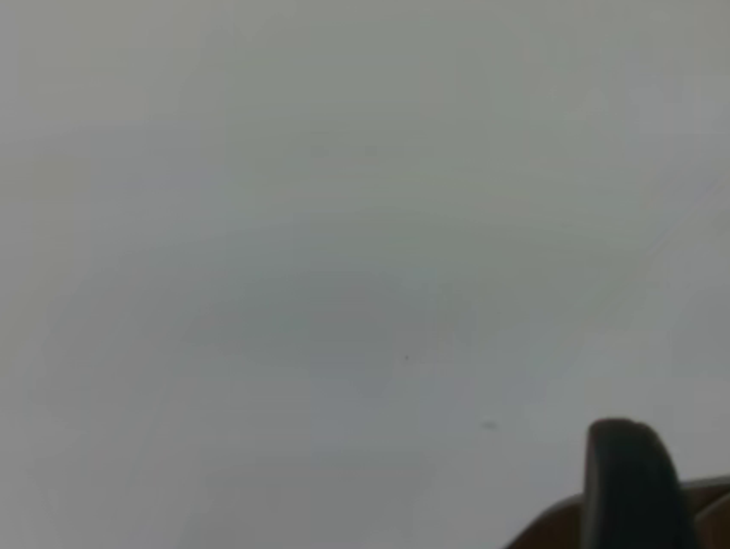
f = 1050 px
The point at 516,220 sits 533 mm from the camera.
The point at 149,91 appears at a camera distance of 563 mm.
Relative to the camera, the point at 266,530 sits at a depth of 472 mm.
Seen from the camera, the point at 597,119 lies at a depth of 557 mm.
